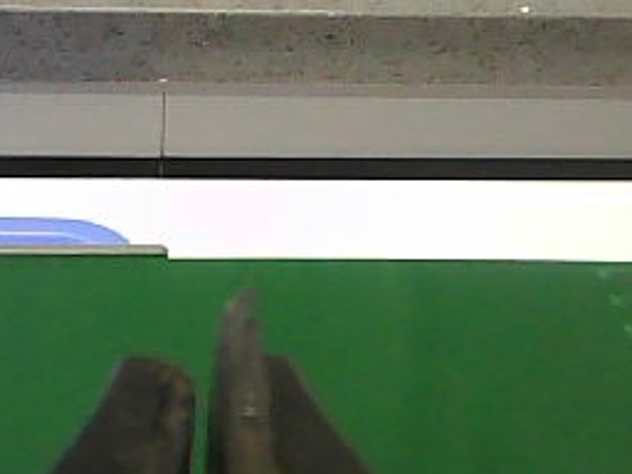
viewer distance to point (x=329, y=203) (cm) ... 61.9
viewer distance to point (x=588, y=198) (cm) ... 63.6
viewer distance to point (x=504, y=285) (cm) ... 44.0
